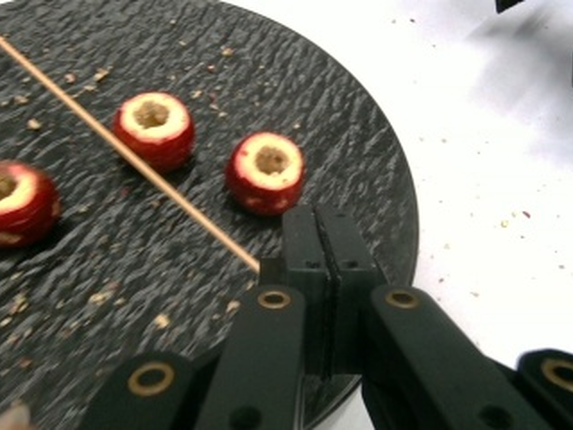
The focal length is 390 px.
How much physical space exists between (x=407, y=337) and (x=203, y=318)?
0.08m

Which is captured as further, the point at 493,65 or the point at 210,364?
the point at 493,65

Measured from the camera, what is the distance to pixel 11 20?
164 millimetres

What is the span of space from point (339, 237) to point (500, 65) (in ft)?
0.78

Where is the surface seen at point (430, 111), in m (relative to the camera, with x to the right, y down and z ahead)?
(0.081, -0.058, 0.221)

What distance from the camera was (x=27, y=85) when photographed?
0.16 m

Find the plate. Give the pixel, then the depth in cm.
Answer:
[341, 108], 17.9 cm

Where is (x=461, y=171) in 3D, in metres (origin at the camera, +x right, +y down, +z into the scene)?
(0.089, -0.022, 0.201)

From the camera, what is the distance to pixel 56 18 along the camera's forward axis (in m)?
0.17

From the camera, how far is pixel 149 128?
0.15m

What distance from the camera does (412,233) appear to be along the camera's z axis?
0.15 metres

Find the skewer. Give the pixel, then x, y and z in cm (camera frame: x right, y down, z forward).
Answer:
(99,129), at (-6.7, -3.0, 13.6)

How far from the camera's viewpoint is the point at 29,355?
10.8 cm

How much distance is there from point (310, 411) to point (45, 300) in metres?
0.09

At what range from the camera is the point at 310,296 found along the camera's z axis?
0.257 ft

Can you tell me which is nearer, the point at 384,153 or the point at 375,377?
the point at 375,377

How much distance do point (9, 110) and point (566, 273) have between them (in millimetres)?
250

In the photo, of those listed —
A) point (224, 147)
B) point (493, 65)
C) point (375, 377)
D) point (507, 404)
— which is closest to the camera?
point (507, 404)

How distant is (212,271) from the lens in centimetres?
13.7
